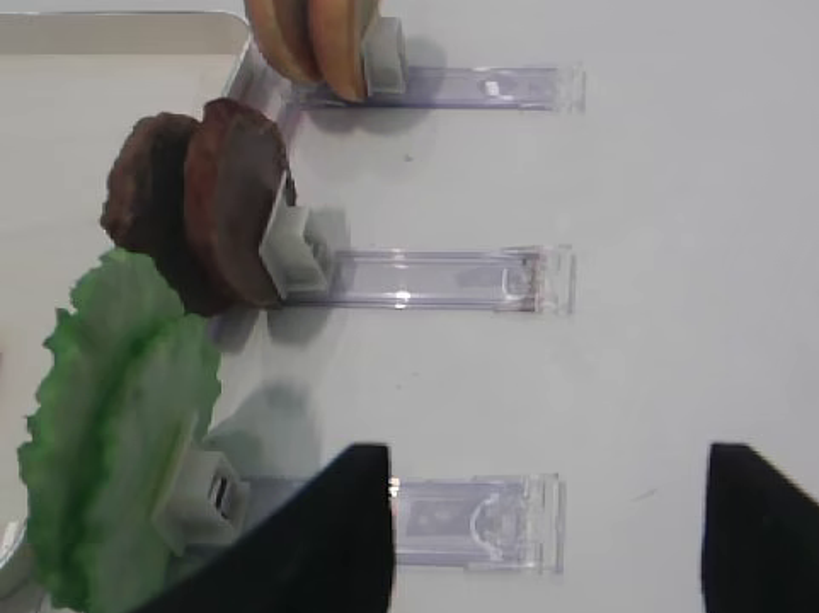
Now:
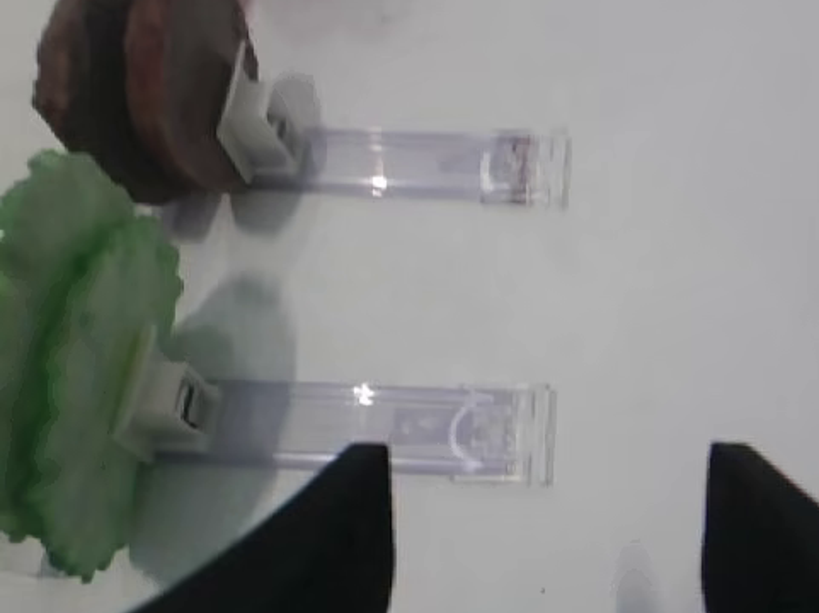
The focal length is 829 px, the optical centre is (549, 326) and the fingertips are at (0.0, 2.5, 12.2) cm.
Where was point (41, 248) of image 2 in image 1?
[107, 328]
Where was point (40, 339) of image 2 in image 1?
[99, 409]
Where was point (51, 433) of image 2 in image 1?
[102, 494]
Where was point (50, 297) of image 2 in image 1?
[110, 372]
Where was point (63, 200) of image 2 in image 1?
[127, 290]
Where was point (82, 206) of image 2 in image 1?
[142, 299]
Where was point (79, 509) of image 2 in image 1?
[116, 587]
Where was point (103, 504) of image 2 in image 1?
[136, 589]
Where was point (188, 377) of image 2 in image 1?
[222, 467]
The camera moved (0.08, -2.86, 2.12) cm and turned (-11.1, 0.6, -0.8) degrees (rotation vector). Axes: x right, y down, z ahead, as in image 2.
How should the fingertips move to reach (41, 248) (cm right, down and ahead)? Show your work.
In image 1: (107, 328)
Lens distortion: small
With the camera's turn undone = (107, 328) rotated by (11.1, -0.6, 0.8) degrees = (88, 159)
Shift in y = 159 - 248 = -89 px
Pixels from centre = 159 - 326 = -167 px
Depth = (focal length * move down - pixels from centre * move ahead) / shift = (829 * (-2.86) - (-167) * 2.12) / (-89) = (-2370.94 - (-354.04)) / (-89) = -2016.9 / (-89) = 22.7 cm
Right of the camera ~ -13.7 cm
Down from the camera ~ -2.1 cm
From the fingertips = (right, down, depth) - fingertips = (-13.7, -2.1, 22.7) - (0.0, 2.5, 12.2) = (-13.7, -4.6, 10.5) cm
Between the fingers? no
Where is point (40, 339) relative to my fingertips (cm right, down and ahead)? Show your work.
In image 1: (99, 409)
Lens distortion: small
With the camera's turn undone = (99, 409) rotated by (11.1, -0.6, 0.8) degrees = (88, 242)
Shift in y = 242 - 339 = -97 px
Pixels from centre = 242 - 326 = -84 px
Depth = (focal length * move down - pixels from centre * move ahead) / shift = (829 * (-2.86) - (-84) * 2.12) / (-97) = (-2370.94 - (-178.08)) / (-97) = -2192.86 / (-97) = 22.6 cm
Right of the camera ~ -13.7 cm
Down from the camera ~ 0.4 cm
From the fingertips = (right, down, depth) - fingertips = (-13.7, 0.4, 22.6) - (0.0, 2.5, 12.2) = (-13.7, -2.1, 10.4) cm
Between the fingers? no
